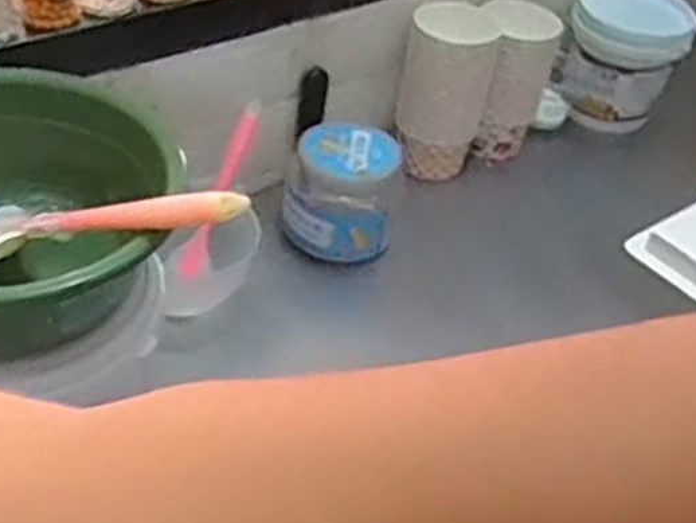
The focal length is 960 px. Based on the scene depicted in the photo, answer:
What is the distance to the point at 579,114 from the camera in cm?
108.5

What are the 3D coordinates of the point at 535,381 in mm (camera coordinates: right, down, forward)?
(32, 21, 167)

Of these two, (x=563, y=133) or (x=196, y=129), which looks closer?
(x=196, y=129)

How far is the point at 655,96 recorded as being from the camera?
3.504ft

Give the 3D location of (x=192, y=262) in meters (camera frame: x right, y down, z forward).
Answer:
(-0.130, 0.001, 0.798)

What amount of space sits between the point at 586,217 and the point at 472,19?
0.26 m

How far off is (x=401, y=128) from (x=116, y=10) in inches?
13.04

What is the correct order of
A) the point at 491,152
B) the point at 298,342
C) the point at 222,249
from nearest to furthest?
the point at 222,249 < the point at 298,342 < the point at 491,152

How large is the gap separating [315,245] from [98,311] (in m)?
0.26

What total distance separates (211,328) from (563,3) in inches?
20.69

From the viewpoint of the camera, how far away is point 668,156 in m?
1.08

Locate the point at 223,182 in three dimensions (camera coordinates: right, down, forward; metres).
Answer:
(-0.109, -0.070, 0.840)

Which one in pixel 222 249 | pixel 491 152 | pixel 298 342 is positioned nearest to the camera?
pixel 222 249

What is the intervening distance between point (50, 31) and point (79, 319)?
0.701 feet

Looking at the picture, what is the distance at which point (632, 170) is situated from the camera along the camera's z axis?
3.529ft

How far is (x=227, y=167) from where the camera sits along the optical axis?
33.11 inches

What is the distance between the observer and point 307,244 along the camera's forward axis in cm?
87.7

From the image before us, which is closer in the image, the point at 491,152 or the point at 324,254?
the point at 324,254

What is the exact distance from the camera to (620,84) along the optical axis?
1066 mm

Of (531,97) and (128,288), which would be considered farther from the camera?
(531,97)

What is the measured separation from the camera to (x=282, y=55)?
86.0 centimetres

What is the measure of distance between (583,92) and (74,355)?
0.67m

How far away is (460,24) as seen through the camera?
0.90 metres
